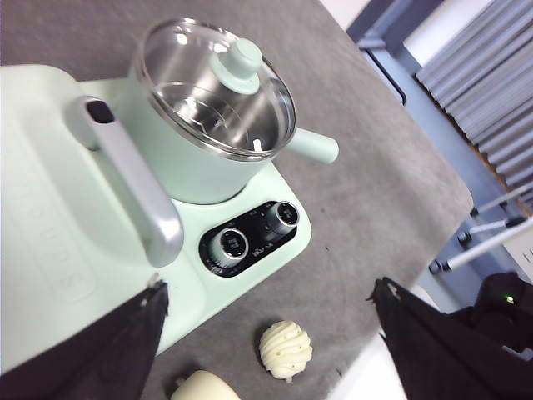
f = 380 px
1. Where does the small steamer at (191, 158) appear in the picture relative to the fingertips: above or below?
above
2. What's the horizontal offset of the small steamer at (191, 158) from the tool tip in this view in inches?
2.7 inches left
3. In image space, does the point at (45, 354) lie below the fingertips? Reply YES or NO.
YES
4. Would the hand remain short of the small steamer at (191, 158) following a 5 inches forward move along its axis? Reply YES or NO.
YES
